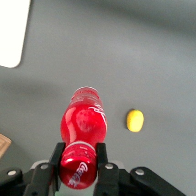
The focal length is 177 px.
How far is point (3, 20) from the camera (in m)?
0.529
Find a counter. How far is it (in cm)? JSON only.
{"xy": [161, 51], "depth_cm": 58.7}
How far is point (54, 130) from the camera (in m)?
0.638
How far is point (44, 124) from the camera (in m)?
0.629
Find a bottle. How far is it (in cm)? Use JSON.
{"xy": [83, 121], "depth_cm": 14.8}
